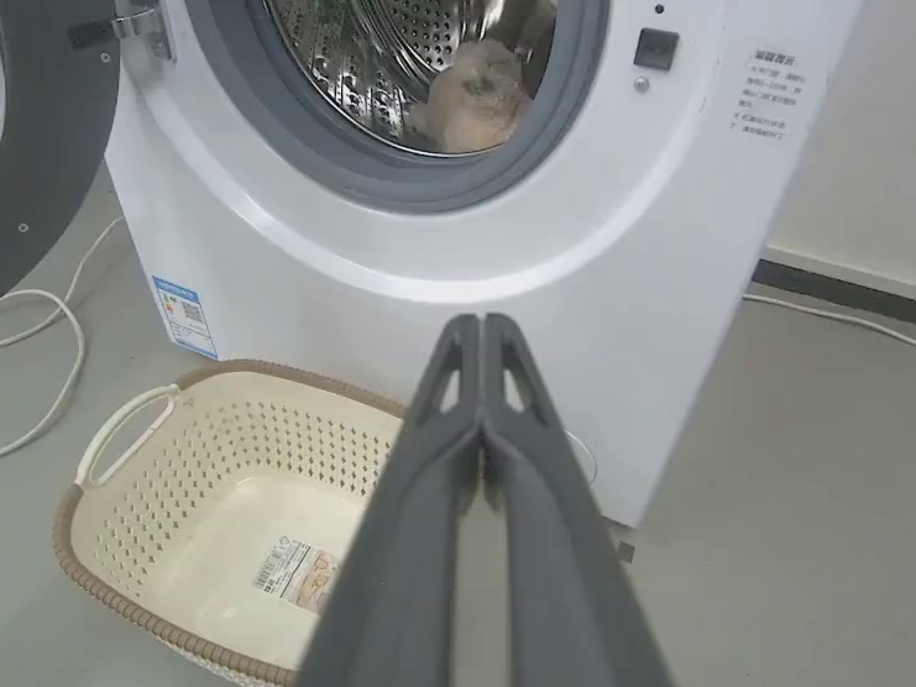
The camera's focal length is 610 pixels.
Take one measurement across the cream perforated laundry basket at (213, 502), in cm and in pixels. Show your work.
Physical span ~ 25.0 cm
Edges: (156, 636), (271, 366)
Apparent span = sqrt((271 - 156)**2 + (636 - 366)**2) = 293 px
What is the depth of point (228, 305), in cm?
68.0
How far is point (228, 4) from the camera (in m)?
0.497
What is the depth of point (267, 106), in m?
0.521
